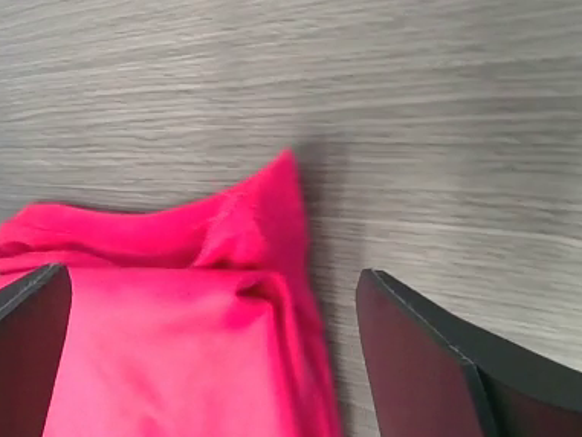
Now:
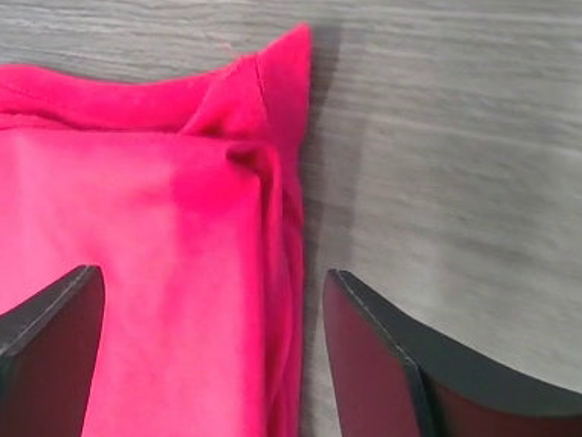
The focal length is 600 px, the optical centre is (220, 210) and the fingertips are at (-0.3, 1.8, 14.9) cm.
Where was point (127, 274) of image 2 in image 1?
[170, 396]
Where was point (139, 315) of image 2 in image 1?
[188, 434]
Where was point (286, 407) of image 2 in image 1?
out of view
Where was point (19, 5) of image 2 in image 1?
[34, 147]
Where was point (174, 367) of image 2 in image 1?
out of view
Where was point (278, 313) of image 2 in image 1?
[313, 422]
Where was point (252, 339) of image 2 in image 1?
out of view
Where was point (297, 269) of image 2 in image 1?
[324, 374]
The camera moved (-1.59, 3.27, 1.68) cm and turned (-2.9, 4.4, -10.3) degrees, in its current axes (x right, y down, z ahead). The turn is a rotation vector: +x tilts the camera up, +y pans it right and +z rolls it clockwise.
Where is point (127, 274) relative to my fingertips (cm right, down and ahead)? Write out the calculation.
Match in image 1: (170, 396)
Lens distortion: small
Without the rotation = (170, 396) rotated by (2.9, -4.4, 10.3) degrees = (95, 349)
Parallax in y = 349 − 274 = 75 px
Pixels from centre = 349 − 210 = 139 px
Depth = (focal length × move down − pixels from centre × move ahead) / parallax = (600 × 3.27 − 139 × 1.68) / 75 = (1962 − 233.52) / 75 = 1728.48 / 75 = 23.0 cm
Right of the camera = (x − centre x) × depth / focal length = (127 − 220) × 23.0 / 600 = -3.6 cm
Down from the camera = (y − centre y) × depth / focal length = (274 − 210) × 23.0 / 600 = 2.5 cm
Offset = (right, down, depth) − fingertips = (-3.6, 2.5, 23.0) − (-0.3, 1.8, 14.9) = (-3.3, 0.7, 8.1) cm
Between the fingers? no
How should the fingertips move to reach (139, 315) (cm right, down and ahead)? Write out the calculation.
Match in image 1: (188, 434)
Lens distortion: small
Without the rotation = (188, 434) rotated by (2.9, -4.4, 10.3) degrees = (106, 389)
Parallax in y = 389 − 315 = 74 px
Pixels from centre = 389 − 210 = 179 px
Depth = (focal length × move down − pixels from centre × move ahead) / parallax = (600 × 3.27 − 179 × 1.68) / 74 = (1962 − 300.72) / 74 = 1661.28 / 74 = 22.4 cm
Right of the camera = (x − centre x) × depth / focal length = (139 − 220) × 22.4 / 600 = -3.0 cm
Down from the camera = (y − centre y) × depth / focal length = (315 − 210) × 22.4 / 600 = 3.9 cm
Offset = (right, down, depth) − fingertips = (-3.0, 3.9, 22.4) − (-0.3, 1.8, 14.9) = (-2.7, 2.1, 7.5) cm
Between the fingers? no
